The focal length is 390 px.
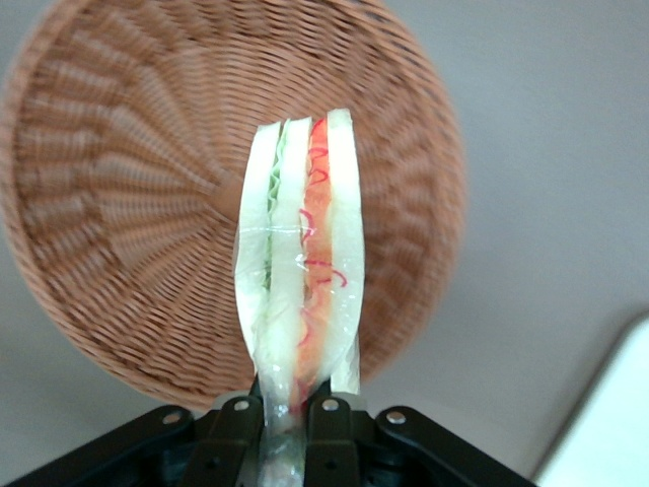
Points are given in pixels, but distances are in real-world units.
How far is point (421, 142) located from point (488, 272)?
123 millimetres

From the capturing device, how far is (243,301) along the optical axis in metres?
0.149

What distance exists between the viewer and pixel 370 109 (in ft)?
0.858

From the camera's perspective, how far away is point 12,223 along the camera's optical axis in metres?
0.254

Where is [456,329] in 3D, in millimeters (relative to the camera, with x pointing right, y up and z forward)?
(103, -64, 312)

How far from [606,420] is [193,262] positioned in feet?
1.174

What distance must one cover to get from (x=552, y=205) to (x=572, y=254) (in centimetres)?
4.1

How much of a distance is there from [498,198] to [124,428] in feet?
0.882

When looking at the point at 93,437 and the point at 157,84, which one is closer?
the point at 157,84

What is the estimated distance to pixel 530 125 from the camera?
0.898 ft

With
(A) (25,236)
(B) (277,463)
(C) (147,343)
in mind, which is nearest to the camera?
(B) (277,463)

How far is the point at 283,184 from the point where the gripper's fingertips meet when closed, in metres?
0.080

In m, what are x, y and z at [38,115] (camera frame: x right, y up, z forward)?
(-0.181, 0.084, 0.245)

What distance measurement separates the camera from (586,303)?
302 millimetres

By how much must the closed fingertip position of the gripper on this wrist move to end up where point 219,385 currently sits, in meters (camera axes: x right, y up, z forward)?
(-0.066, -0.046, 0.119)

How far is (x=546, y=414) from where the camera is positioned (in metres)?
0.326

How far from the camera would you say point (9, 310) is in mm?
326

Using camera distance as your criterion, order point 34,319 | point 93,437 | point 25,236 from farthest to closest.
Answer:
1. point 93,437
2. point 34,319
3. point 25,236

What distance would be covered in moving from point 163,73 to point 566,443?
42.4cm

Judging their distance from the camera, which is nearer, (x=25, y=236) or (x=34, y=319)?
(x=25, y=236)

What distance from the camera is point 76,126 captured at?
26.4 cm

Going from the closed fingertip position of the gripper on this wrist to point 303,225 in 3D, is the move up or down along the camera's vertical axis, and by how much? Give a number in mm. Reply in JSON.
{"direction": "up", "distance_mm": 62}

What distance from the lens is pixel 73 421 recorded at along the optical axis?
1.145 feet

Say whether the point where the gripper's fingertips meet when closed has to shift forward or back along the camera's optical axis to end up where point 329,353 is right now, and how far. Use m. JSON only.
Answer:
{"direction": "back", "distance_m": 0.026}

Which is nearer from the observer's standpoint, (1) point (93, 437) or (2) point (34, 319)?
(2) point (34, 319)

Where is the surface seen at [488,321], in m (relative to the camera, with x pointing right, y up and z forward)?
(0.127, -0.057, 0.309)

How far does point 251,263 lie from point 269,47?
0.567 feet
